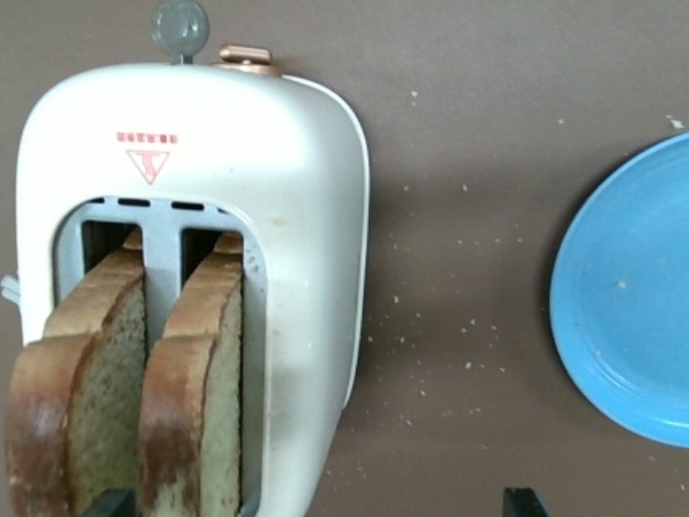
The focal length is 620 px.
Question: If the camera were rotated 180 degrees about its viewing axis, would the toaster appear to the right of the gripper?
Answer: Yes

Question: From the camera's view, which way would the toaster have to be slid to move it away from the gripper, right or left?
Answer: Left

